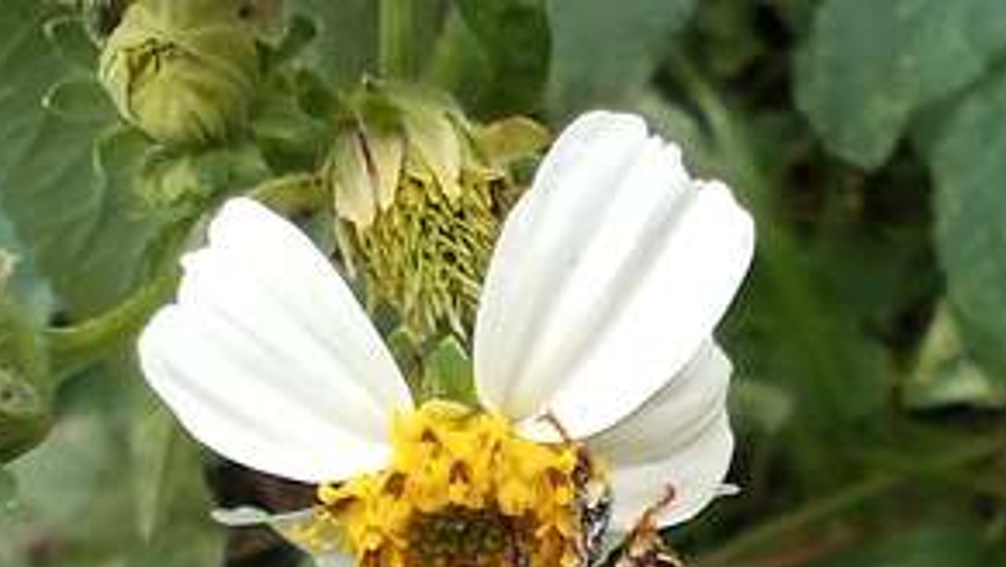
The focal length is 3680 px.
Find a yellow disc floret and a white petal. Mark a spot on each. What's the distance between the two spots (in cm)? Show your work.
Yellow disc floret: at (458, 509), depth ≈ 13.8 cm
White petal: at (606, 278), depth ≈ 13.7 cm
Gap in the image plane ≈ 1.0 cm
Depth gap = 13.8 − 13.7 = 0.1 cm
Total distance = √(gap in the image plane² + depth gap²) = √(1.0² + 0.1²) = 1.0 cm
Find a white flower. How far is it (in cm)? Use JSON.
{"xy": [534, 357], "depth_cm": 13.8}
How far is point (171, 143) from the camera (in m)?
0.142
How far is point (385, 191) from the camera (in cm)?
13.9
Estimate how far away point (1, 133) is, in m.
0.159
